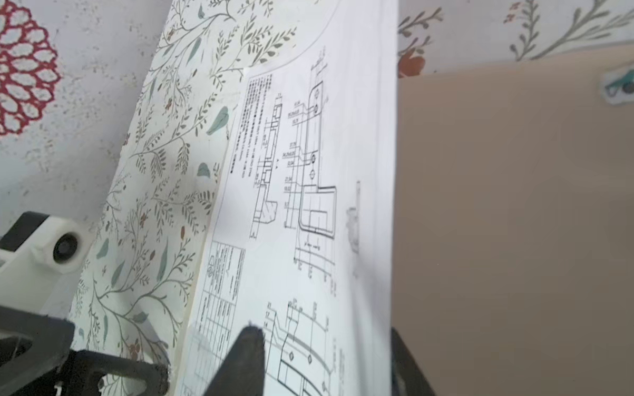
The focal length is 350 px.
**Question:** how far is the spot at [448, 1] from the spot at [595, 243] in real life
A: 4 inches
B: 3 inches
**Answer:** A: 4 inches

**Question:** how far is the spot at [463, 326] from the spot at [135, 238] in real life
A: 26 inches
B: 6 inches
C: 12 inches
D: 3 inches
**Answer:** C: 12 inches

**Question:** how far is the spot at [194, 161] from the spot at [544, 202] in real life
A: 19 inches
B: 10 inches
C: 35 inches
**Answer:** B: 10 inches

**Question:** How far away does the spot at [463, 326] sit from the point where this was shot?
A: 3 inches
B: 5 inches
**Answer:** B: 5 inches

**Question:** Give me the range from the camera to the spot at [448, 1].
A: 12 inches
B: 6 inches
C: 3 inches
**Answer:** B: 6 inches

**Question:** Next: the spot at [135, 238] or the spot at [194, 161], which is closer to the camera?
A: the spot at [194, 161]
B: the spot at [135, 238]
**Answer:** A: the spot at [194, 161]

